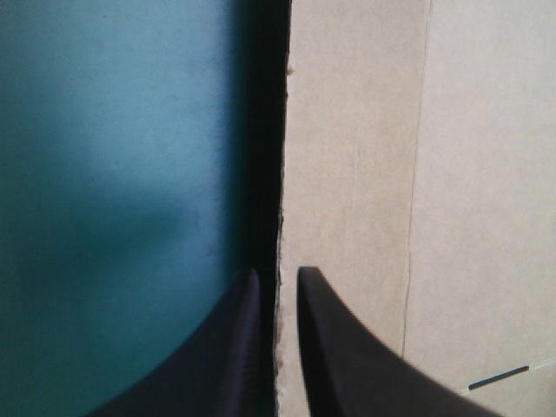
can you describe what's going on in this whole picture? a close-up view shows brown cardboard with creases running along it on the right, and a smooth teal surface on the left. two dark, blurry gripper fingers poke in from the bottom, close to the cardboard's edge.
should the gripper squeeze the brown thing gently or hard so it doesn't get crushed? gently
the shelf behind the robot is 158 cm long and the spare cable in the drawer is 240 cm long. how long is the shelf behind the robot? the shelf behind the robot is 158 cm long.
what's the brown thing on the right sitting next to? it's next to a smooth teal surface.
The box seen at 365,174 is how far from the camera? I'd say 213mm.
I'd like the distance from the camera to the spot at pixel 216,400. The spot at pixel 216,400 sits about 61mm away.
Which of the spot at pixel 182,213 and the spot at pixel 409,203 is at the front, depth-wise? It looks like the spot at pixel 182,213 is nearer.
